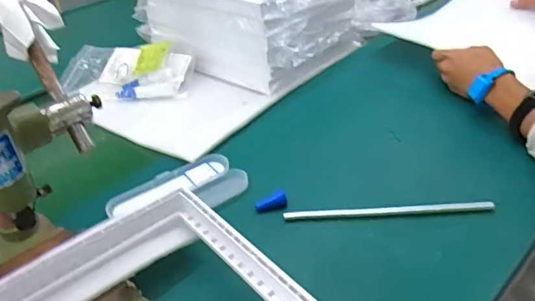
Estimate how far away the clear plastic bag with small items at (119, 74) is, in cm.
89.6
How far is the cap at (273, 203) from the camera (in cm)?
58.6
